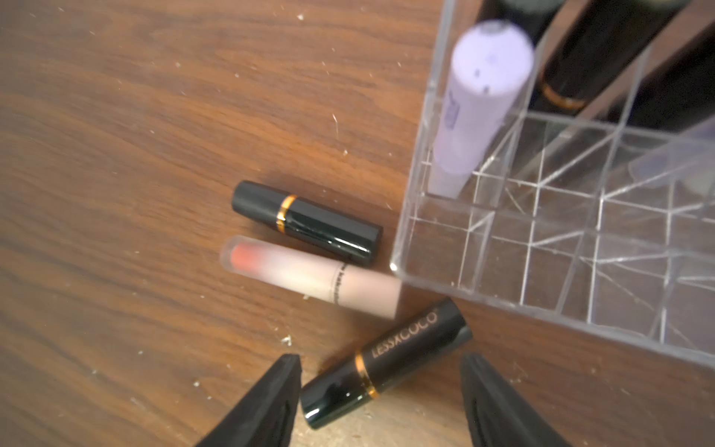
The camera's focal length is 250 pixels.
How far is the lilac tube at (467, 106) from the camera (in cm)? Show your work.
Actual size ≈ 1.8 cm
Opposite edges: (444, 95), (502, 123)
Size in the image = √((502 - 444)² + (123 - 95)²) = 64 px
Distance = focal length × actual size / size in the image = 250 × 1.8 / 64 = 7.0 cm
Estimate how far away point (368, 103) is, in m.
0.16
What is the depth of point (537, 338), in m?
0.12
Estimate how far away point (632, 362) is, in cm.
11.6
